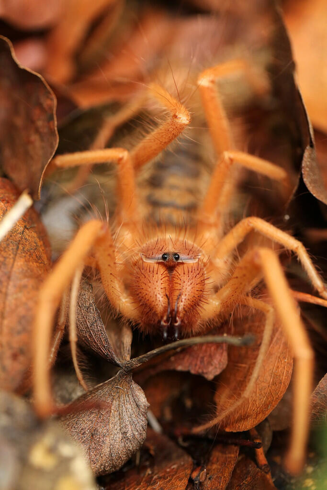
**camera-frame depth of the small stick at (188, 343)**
It's 3.0 in away.

